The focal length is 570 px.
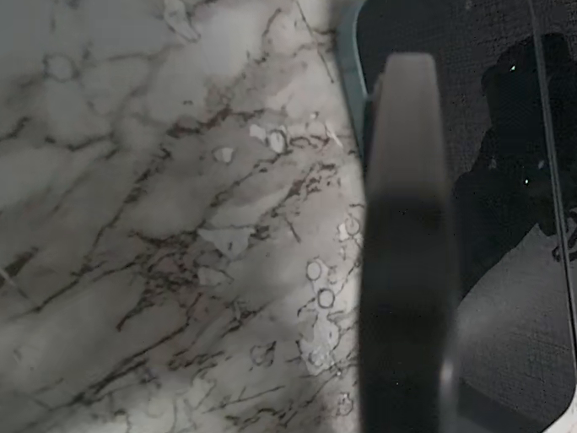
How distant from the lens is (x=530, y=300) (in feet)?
0.60

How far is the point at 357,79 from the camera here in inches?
5.84

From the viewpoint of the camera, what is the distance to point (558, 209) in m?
0.19

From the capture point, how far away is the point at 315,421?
0.496 ft

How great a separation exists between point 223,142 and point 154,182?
0.060ft

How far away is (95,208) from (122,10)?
39mm

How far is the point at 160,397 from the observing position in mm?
133

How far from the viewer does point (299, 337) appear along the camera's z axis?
149mm

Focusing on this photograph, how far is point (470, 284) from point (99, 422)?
10.8 centimetres

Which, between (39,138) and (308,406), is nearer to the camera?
(39,138)

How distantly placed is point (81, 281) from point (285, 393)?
0.06 meters

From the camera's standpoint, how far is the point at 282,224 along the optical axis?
0.484ft

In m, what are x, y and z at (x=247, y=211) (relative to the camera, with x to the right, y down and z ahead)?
(-0.008, 0.000, 0.143)

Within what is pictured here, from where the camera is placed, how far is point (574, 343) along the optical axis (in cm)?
19.8

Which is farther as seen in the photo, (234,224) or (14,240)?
(234,224)

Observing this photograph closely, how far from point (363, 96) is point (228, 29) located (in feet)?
0.12

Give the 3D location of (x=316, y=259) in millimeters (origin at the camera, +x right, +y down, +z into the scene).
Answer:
(9, 12, 152)

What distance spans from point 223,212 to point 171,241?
14mm

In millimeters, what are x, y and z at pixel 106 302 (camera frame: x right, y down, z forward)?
(-37, 18, 128)

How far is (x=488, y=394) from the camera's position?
17.3 cm
